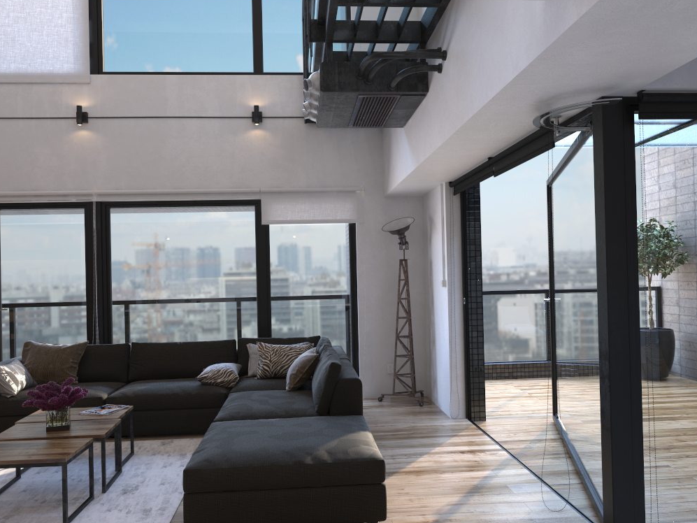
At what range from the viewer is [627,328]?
9.22 ft

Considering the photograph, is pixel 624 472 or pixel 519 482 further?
pixel 519 482

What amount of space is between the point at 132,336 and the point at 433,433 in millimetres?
3179

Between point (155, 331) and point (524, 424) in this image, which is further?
point (155, 331)

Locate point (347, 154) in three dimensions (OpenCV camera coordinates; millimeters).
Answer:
(-15, -1093, 6328)

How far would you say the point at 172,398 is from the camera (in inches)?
194

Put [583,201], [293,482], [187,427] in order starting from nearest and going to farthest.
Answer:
[293,482] < [583,201] < [187,427]

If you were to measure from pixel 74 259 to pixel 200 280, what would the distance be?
126 cm

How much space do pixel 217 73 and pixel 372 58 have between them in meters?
3.07

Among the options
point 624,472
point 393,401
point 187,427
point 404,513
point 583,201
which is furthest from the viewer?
point 393,401

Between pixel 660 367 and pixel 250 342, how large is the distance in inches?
147

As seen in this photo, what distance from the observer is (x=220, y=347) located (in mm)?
5705

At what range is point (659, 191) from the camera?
2878 mm

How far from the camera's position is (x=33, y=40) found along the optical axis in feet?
20.0

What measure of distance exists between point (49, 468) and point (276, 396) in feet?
5.21

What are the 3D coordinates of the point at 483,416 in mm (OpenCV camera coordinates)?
(1173, 1347, 5375)

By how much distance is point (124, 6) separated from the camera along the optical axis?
6.25 metres

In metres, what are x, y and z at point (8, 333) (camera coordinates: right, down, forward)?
(-3.35, 0.71, 6.10)

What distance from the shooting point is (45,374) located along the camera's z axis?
17.5ft

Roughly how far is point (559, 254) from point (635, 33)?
9.14ft

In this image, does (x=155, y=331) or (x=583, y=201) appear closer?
(x=583, y=201)

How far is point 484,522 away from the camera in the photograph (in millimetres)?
3110

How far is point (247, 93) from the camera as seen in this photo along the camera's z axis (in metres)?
6.26
